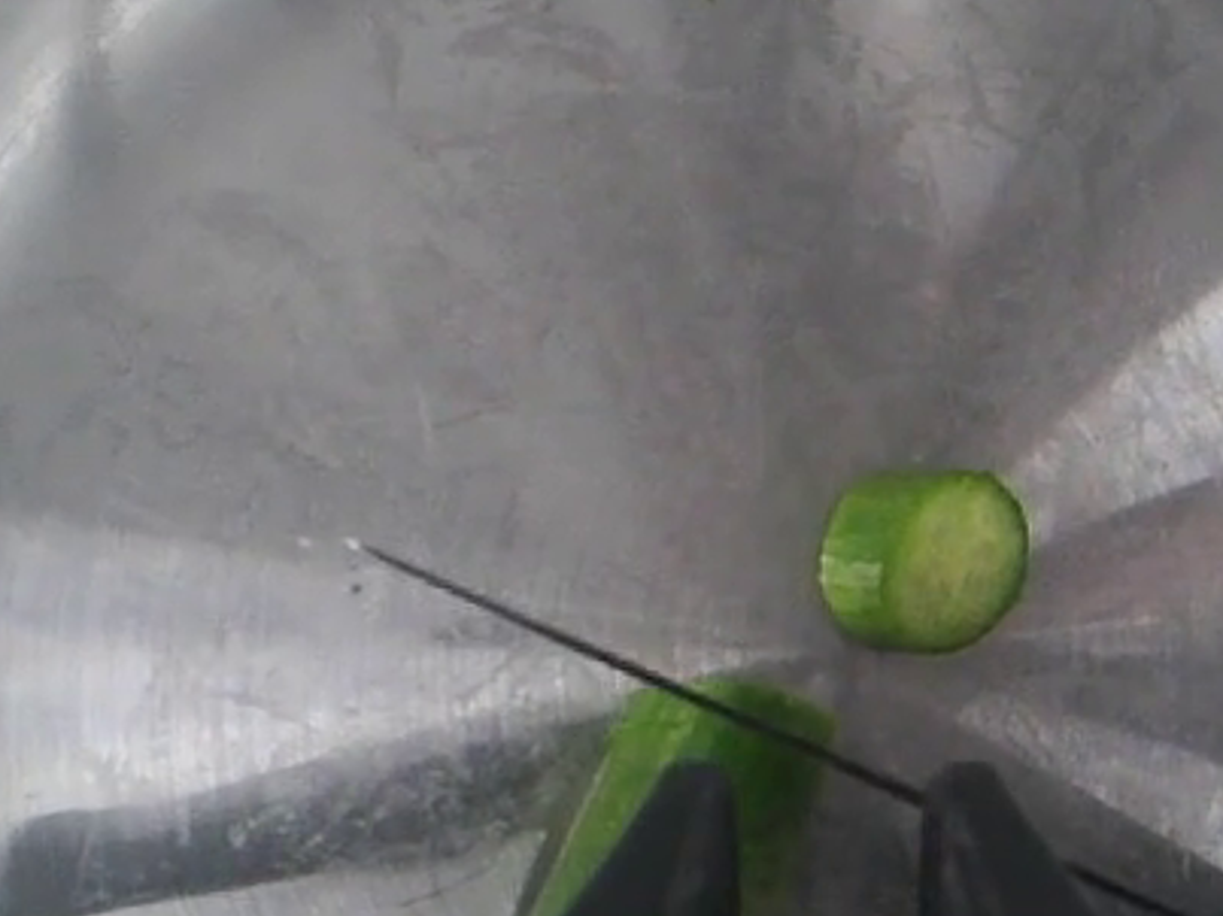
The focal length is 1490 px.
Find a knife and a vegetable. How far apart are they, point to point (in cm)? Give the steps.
Knife: pixel (608, 656), depth ≈ 17.1 cm
Vegetable: pixel (924, 559), depth ≈ 17.7 cm
Offset across the image ≈ 3.8 cm
Depth offset = 17.7 - 17.1 = 0.6 cm
Straight-line distance = √(offset across the image² + depth offset²) = √(3.8² + 0.6²) = 3.8 cm
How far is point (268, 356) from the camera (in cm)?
15.9
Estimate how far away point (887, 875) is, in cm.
18.6
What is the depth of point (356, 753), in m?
0.16
